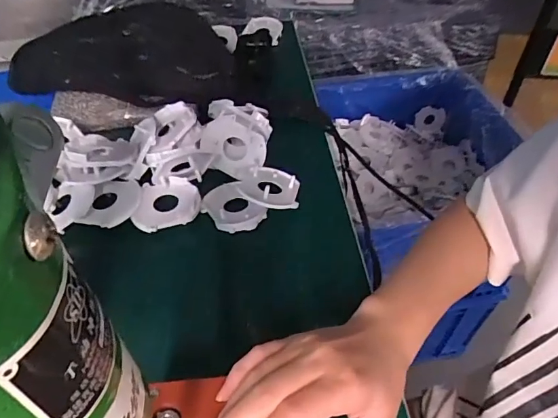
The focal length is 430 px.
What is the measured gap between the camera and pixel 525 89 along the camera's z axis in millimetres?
1541

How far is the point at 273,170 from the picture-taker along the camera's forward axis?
1.533 feet

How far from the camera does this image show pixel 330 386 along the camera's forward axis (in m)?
0.230

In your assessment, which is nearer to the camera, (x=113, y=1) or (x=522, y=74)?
(x=113, y=1)

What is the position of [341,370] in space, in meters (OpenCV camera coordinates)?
(0.034, 0.088, 0.236)

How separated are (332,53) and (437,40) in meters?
0.278

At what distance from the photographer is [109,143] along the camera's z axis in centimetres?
47.5

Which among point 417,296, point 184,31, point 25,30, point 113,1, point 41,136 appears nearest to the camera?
point 41,136

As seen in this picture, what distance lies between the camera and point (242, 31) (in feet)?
2.353

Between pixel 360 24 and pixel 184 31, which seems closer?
pixel 184 31

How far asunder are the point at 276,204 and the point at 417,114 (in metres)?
0.699

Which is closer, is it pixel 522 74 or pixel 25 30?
pixel 522 74

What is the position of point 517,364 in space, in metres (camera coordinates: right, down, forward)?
(0.188, 0.122, 0.342)

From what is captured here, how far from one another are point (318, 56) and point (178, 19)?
558 millimetres

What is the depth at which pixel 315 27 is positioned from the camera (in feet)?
3.432

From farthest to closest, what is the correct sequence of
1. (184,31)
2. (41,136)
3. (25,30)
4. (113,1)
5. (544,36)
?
(25,30) → (544,36) → (113,1) → (184,31) → (41,136)

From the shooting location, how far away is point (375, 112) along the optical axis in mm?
987

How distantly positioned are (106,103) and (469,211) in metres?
0.426

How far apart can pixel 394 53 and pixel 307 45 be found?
22.7cm

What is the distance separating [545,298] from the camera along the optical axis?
0.312 m

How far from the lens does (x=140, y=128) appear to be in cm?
46.0

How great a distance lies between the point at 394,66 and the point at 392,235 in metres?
0.619

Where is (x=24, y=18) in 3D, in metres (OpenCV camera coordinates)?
(-0.853, -0.639, 1.458)
